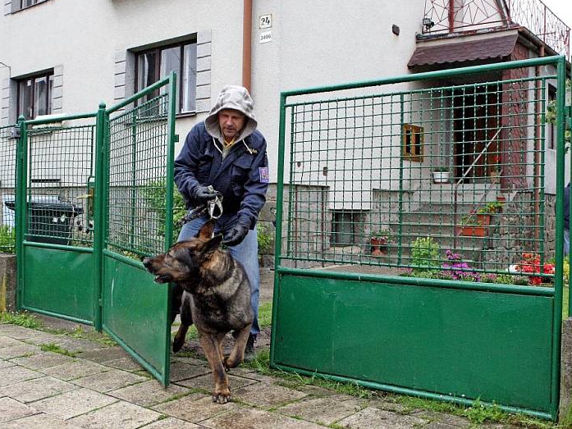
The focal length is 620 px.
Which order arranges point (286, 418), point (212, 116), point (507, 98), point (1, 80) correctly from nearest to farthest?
point (286, 418) → point (212, 116) → point (507, 98) → point (1, 80)

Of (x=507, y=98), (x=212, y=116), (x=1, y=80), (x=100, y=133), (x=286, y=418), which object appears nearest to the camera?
(x=286, y=418)

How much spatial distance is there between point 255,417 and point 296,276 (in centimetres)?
123

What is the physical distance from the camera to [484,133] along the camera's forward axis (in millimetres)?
4076

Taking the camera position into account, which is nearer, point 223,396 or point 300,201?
point 223,396

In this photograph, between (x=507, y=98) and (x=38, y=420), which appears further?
(x=507, y=98)

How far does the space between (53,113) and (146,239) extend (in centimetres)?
1014

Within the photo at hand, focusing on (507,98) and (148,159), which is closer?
(148,159)

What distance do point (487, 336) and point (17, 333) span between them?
14.6 ft

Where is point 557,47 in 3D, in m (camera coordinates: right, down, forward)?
(6.36, -3.92, 14.39)

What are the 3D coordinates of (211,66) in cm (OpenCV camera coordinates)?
(-127, -254, 1060)

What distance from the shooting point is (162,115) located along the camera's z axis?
4.58 meters

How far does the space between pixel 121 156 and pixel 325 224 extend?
1.99 meters

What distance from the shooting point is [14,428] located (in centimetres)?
345

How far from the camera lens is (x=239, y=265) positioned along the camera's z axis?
4229mm

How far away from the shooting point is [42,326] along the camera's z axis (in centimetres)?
634

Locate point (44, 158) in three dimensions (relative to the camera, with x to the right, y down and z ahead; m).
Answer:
(-2.66, -0.62, 6.88)

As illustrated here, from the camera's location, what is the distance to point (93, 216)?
600 centimetres

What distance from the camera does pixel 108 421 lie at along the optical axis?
3.57 metres

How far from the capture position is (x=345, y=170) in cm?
443

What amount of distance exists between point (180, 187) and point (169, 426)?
5.39 feet

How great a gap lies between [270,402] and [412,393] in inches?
35.7

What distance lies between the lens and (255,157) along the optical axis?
4472mm
